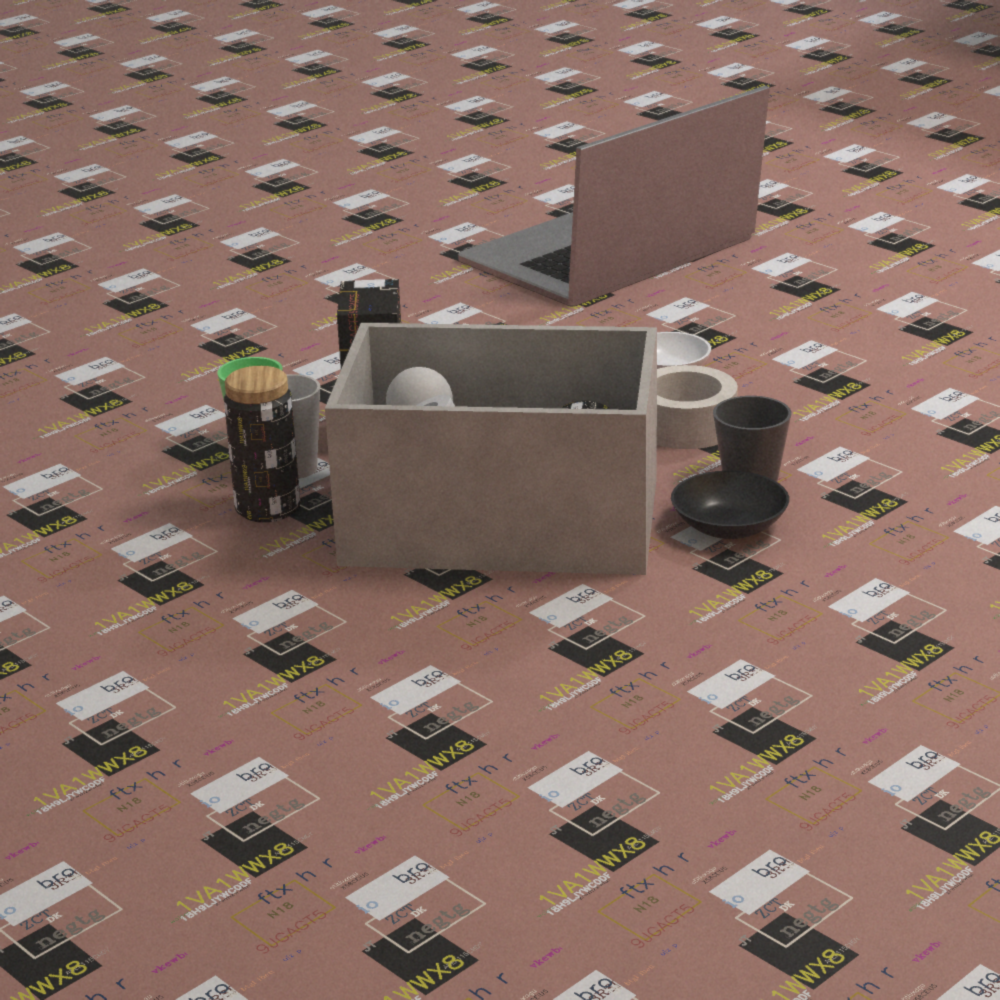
### Does the cup @ [752, 434] sit beyond the 5 meters mark from the camera? Return a boolean.
false

### Does the spot at [577, 461] sit beyond the 1 meter mark from the camera? Return a boolean.
true

### Does the spot at [682, 750] sit beyond the 4 meters mark from the camera? Return a boolean.
false

